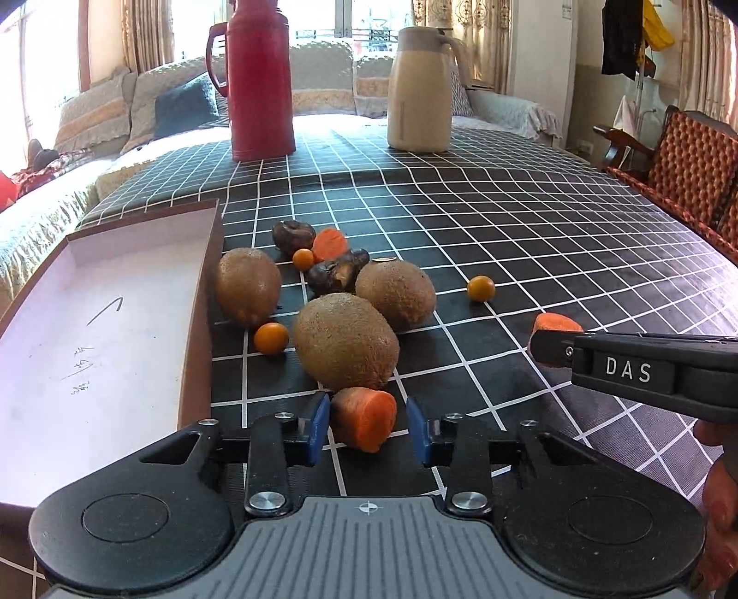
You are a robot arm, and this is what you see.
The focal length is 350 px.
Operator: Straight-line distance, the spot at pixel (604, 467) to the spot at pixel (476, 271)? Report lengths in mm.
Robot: About 266mm.
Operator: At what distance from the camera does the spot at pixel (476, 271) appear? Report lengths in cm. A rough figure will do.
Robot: About 31cm.
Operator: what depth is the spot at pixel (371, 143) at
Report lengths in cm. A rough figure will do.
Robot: About 70cm.
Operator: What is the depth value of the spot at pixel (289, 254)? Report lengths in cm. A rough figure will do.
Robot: About 32cm.
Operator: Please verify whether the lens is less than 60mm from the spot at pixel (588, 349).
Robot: No.
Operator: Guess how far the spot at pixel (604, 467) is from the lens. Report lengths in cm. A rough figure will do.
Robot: About 6cm.
